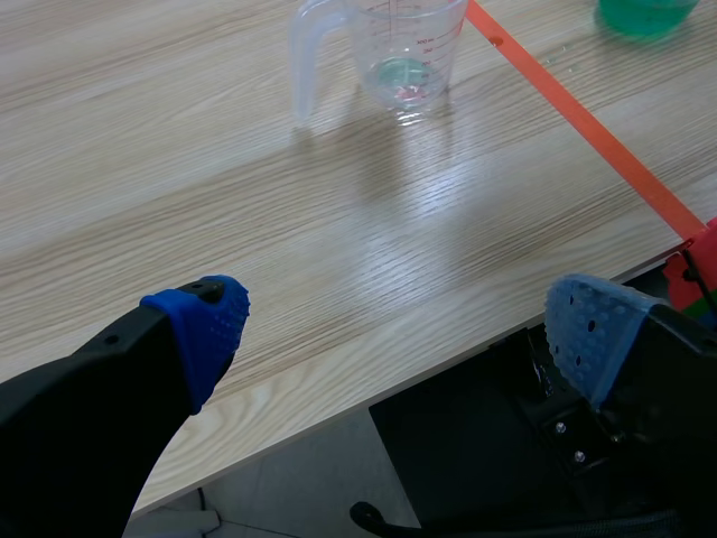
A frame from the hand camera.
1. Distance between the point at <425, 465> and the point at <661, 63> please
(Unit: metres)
0.424 metres
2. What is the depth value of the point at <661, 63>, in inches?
14.0 inches
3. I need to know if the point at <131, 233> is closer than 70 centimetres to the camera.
Yes
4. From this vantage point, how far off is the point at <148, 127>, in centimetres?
36.1 centimetres
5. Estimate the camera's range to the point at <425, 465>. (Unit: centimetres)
45.7 centimetres
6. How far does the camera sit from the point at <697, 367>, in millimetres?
75 millimetres
